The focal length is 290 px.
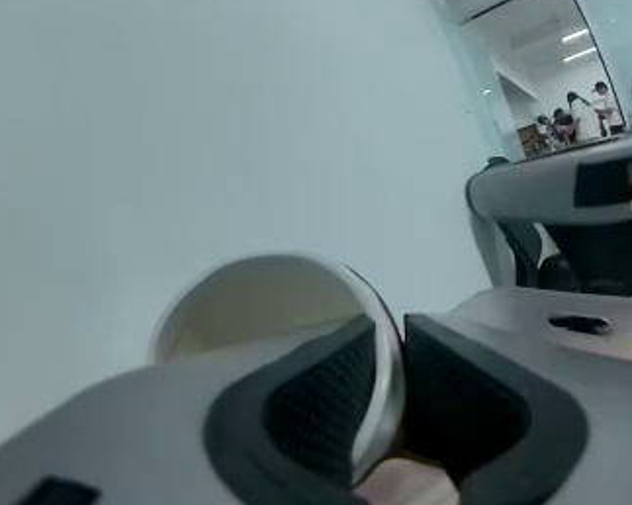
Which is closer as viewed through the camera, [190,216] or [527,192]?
[527,192]

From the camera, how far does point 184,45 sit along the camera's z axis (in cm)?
45.1

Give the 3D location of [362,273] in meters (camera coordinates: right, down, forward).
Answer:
(0.104, 0.048, 0.672)

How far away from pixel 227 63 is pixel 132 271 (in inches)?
16.17

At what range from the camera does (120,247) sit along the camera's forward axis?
0.39m

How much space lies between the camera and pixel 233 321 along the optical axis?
0.492ft

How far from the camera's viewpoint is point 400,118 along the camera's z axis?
85.1 cm

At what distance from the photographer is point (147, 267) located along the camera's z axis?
0.41 meters

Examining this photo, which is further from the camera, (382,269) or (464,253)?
(464,253)

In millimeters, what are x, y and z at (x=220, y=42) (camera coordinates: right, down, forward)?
(-214, -402, 495)

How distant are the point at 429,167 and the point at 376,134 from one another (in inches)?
10.62

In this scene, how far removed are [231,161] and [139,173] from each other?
15.4 cm

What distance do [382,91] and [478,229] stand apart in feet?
2.30

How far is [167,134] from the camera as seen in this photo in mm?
435

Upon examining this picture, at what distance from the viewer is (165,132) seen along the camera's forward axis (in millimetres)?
434

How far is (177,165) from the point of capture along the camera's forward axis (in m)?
0.45

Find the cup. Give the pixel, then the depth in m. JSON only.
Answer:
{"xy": [255, 304], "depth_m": 0.147}
